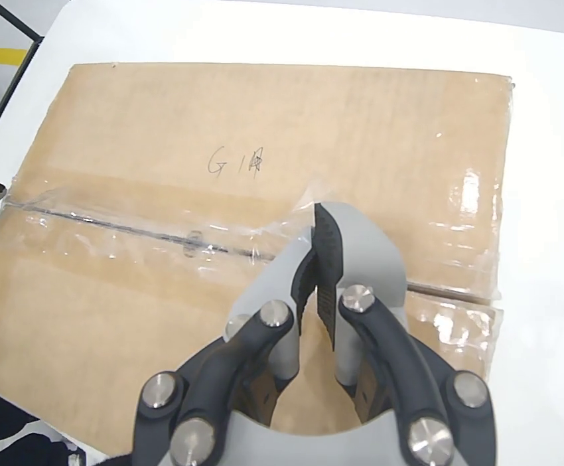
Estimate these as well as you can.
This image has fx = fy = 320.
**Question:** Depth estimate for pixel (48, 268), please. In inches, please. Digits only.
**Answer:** 8.8

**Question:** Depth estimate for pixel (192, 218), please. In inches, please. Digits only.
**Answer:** 7.7

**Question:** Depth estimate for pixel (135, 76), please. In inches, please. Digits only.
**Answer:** 9.4

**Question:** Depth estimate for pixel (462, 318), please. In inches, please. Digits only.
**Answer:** 5.3

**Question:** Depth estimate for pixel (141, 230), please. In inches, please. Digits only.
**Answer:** 8.1

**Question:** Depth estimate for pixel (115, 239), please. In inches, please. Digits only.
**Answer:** 8.3

